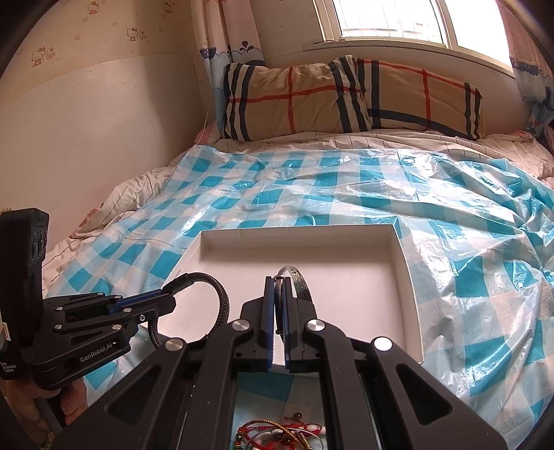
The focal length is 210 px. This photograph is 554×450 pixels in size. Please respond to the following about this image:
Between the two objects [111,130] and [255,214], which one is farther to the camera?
[111,130]

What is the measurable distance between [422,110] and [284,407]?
0.947 meters

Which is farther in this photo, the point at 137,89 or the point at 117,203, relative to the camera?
the point at 137,89

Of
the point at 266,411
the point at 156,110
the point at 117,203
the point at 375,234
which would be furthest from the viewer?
the point at 156,110

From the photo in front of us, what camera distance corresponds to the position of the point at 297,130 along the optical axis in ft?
2.561

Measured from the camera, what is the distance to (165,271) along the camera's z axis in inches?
12.61

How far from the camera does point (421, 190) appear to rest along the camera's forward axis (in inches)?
14.08

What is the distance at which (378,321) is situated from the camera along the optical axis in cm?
19.1

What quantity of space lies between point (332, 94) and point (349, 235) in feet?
2.234

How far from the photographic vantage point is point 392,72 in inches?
22.91

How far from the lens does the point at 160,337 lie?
0.189 meters

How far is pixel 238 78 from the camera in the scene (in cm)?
75.8

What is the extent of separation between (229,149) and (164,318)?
800mm

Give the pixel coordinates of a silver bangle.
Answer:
(301, 284)

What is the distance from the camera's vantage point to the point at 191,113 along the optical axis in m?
1.015

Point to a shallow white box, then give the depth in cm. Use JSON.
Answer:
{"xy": [403, 263], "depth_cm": 20.4}

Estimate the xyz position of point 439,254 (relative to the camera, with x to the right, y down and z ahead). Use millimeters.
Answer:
(200, 28, 207)

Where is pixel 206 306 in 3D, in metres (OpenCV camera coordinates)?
(-0.092, 0.096, 0.252)

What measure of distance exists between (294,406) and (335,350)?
0.459 ft
